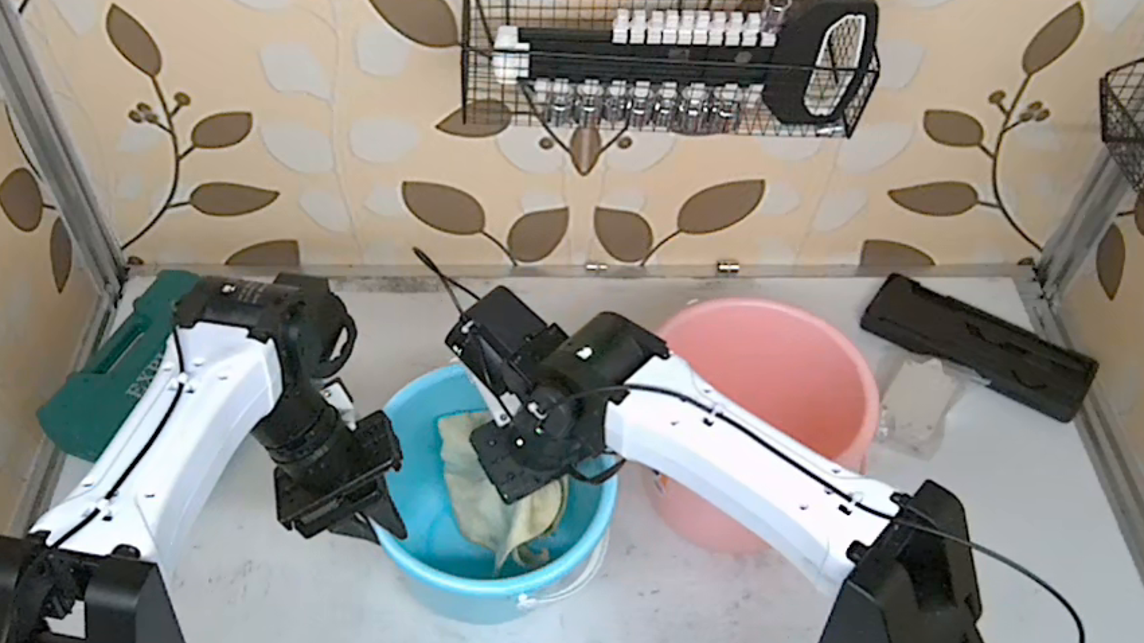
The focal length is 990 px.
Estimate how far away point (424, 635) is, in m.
0.93
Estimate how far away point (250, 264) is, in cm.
125.0
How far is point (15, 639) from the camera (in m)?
0.47
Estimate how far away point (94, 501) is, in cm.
50.3
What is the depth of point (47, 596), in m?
0.51
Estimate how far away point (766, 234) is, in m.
1.22
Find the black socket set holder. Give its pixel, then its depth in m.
(809, 54), 0.847 m
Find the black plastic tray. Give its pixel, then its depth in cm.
(1050, 378), 109.3 cm
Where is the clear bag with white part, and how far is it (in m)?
(913, 420), 1.039 m
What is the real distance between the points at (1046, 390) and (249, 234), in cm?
94.6
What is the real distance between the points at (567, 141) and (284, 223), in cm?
36.1
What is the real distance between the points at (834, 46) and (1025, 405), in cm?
49.9
